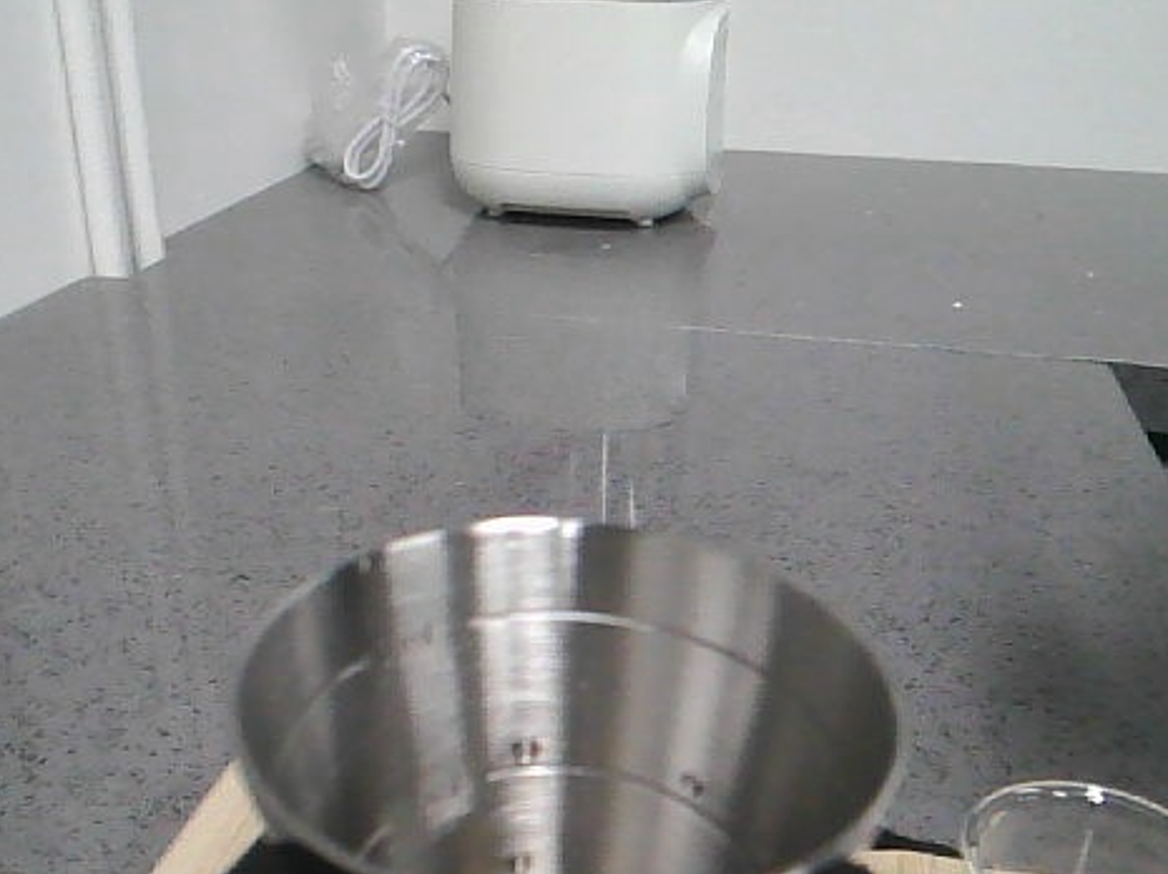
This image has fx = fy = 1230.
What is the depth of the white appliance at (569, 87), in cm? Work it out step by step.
Actual span ≈ 20.8 cm
Edges: (450, 87), (722, 87)
Span in pixels = 722 − 450 = 272 px
Depth = focal length × actual span ÷ span in pixels = 1230 × 20.8 ÷ 272 = 94.1 cm
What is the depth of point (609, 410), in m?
0.628
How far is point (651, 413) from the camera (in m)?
0.626
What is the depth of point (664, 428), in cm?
61.0
